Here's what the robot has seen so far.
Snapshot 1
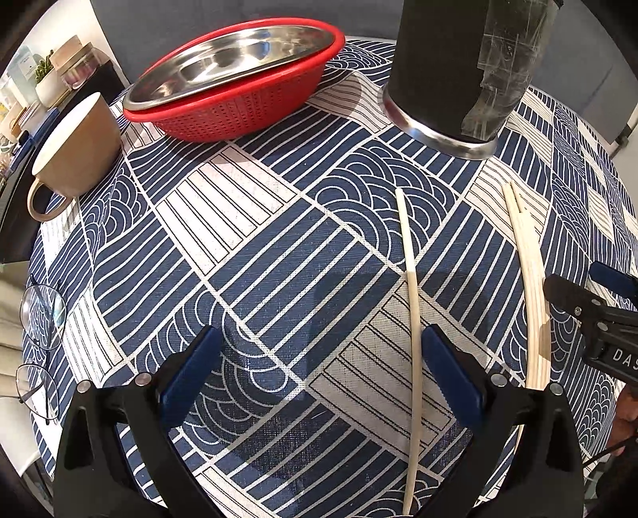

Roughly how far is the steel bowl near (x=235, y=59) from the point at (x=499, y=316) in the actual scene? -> 11.8 inches
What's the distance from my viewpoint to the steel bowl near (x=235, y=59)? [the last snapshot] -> 6.6 inches
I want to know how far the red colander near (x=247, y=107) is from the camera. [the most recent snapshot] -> 4.8 inches
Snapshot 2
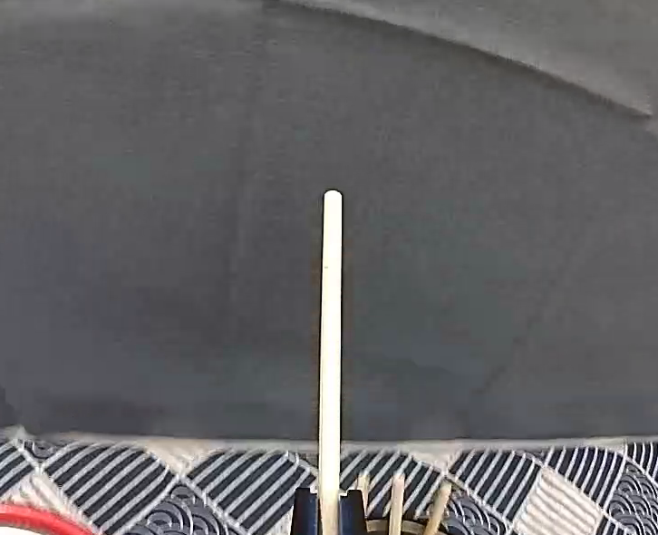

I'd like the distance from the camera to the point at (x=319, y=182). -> 10.7 inches
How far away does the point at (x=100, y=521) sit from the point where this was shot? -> 12.9 inches
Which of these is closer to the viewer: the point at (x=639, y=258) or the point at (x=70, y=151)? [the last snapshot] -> the point at (x=70, y=151)
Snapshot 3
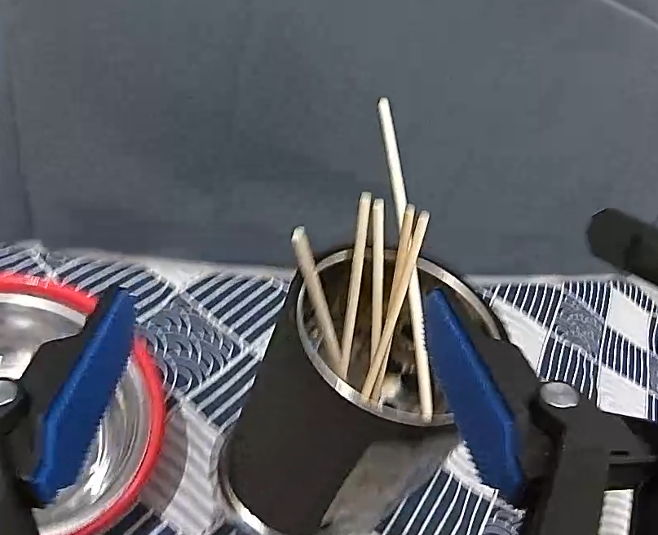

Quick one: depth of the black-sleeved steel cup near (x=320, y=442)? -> 7.7 inches
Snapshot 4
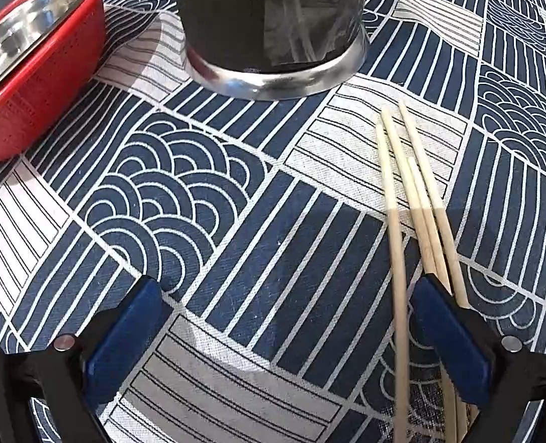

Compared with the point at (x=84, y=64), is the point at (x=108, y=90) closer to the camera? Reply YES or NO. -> NO
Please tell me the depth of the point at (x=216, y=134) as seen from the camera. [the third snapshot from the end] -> 9.7 inches
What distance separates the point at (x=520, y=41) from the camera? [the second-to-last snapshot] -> 13.3 inches
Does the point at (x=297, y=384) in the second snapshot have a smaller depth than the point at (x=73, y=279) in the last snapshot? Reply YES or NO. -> NO
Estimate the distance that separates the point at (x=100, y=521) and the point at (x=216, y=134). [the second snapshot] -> 10.4 inches
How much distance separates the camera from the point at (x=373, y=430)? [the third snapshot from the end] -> 16.5 inches
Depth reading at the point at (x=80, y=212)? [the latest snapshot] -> 5.3 inches
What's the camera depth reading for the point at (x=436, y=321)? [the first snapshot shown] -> 4.5 inches
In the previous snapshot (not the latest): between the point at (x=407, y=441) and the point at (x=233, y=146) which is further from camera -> the point at (x=233, y=146)
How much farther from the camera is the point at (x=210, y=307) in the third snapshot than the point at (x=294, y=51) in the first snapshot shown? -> 9.6 inches
